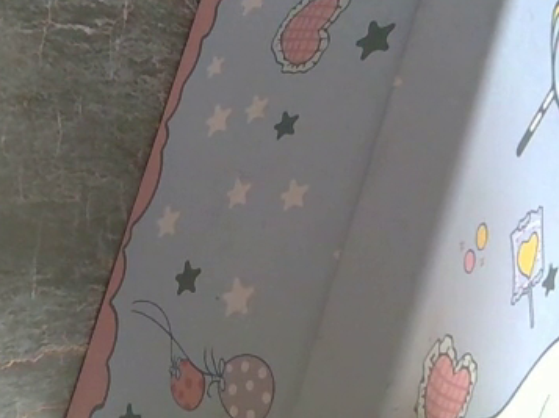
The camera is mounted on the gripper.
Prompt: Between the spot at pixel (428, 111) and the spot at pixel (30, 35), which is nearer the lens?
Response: the spot at pixel (428, 111)

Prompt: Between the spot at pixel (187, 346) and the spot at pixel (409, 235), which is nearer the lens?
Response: the spot at pixel (409, 235)

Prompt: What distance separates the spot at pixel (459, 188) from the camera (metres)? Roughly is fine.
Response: 0.09 metres

